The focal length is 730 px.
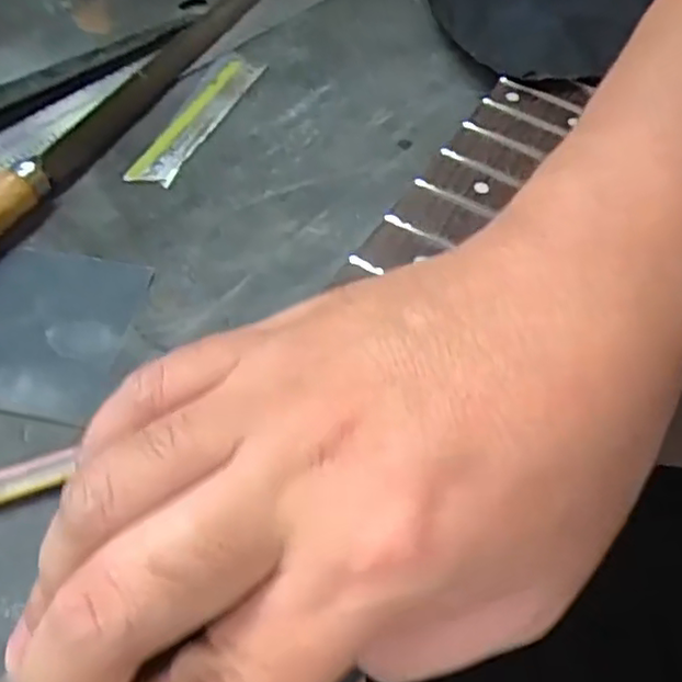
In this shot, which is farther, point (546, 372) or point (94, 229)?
point (94, 229)

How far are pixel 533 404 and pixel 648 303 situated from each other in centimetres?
4.2

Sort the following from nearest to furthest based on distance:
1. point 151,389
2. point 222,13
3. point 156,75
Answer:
point 151,389 < point 156,75 < point 222,13

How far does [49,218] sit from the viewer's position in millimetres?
303

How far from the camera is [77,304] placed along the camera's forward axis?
0.898 ft

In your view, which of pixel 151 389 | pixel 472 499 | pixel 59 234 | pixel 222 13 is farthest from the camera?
pixel 222 13

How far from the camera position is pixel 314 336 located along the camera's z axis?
0.562ft

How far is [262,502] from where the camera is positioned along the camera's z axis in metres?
0.144

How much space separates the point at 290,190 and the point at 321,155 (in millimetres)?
28

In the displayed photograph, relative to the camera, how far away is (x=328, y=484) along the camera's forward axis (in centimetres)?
14.4

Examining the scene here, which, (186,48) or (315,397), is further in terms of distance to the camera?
(186,48)

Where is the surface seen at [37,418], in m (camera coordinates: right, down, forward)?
(-0.102, 0.026, 0.244)

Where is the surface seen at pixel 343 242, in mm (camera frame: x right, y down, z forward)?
(1, -41, 302)

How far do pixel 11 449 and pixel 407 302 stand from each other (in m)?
0.148

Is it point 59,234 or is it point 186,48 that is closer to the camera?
point 59,234

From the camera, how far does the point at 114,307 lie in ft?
0.899

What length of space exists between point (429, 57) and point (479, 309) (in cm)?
25.5

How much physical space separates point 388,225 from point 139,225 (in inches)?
4.16

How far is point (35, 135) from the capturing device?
334 millimetres

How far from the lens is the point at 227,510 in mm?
142

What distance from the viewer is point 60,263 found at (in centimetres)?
28.6

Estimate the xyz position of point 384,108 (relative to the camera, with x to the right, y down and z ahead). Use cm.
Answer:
(2.1, -11.2, 35.2)

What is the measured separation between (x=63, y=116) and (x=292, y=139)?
10.9 cm
